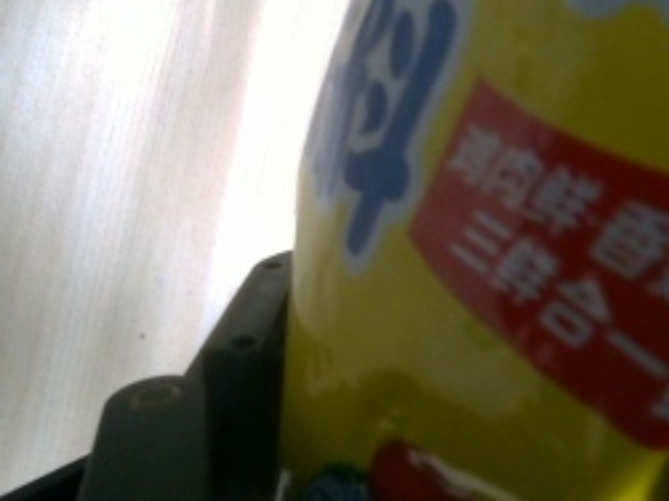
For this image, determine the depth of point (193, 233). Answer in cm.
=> 20.7 cm
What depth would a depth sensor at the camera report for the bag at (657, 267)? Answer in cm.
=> 4.6 cm
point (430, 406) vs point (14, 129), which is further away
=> point (14, 129)
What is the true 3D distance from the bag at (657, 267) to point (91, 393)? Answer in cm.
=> 16.9 cm
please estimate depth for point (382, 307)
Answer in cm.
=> 6.3 cm
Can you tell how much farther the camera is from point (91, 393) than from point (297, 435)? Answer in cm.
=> 10.0 cm
